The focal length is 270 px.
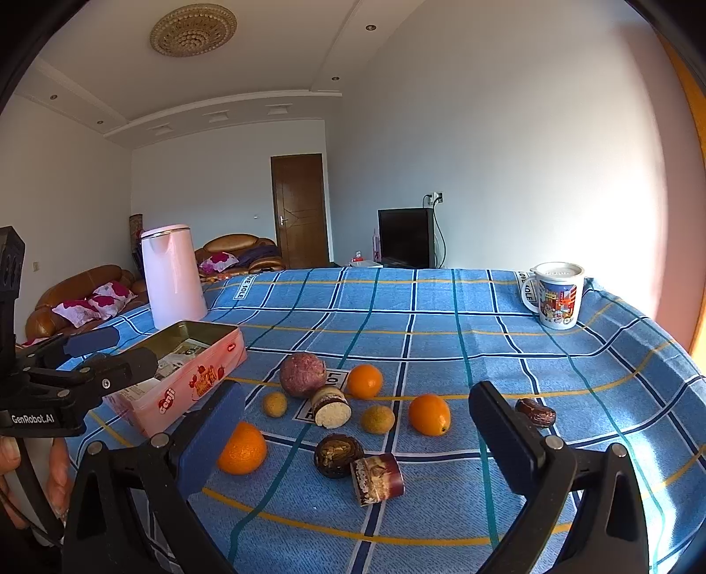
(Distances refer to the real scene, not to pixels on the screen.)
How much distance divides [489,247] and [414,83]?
4.766 ft

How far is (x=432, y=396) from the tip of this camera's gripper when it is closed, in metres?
0.118

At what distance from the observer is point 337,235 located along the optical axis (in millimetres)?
4275

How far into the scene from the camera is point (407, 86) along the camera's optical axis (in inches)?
65.79

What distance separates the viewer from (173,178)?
10.940 feet

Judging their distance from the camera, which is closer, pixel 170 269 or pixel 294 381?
pixel 294 381

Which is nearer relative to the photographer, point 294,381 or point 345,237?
point 294,381

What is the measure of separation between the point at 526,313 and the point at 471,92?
1495 millimetres

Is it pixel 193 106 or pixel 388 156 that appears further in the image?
pixel 193 106

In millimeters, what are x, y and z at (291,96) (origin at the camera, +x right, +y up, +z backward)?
(-904, 2912, -2900)

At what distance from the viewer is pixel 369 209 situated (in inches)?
114.98

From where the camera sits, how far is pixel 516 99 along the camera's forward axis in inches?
34.45

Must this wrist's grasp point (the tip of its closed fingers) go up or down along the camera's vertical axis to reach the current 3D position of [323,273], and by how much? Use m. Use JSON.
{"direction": "up", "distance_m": 0.104}

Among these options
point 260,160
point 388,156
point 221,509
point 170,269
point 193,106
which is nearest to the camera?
point 221,509

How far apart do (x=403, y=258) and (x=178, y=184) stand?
3.885m

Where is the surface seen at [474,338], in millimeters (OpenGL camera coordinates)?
(170, -49, -363)

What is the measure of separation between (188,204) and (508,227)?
4398 mm

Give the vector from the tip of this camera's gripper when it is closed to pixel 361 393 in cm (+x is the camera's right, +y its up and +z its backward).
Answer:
(0.4, -5.2, -13.1)

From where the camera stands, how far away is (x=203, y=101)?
2471mm

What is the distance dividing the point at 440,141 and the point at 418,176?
1.269 ft

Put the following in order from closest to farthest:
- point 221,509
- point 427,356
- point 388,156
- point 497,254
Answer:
point 221,509
point 427,356
point 497,254
point 388,156

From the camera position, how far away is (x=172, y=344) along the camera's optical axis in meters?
0.375

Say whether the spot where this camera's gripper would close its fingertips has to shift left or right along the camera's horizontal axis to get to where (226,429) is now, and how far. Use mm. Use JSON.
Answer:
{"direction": "left", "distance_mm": 49}

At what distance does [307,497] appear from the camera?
0.156m

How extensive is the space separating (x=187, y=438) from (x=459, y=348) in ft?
1.115

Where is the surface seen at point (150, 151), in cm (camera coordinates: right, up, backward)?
(-346.5, 257.9, -301.7)

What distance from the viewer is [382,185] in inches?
98.27
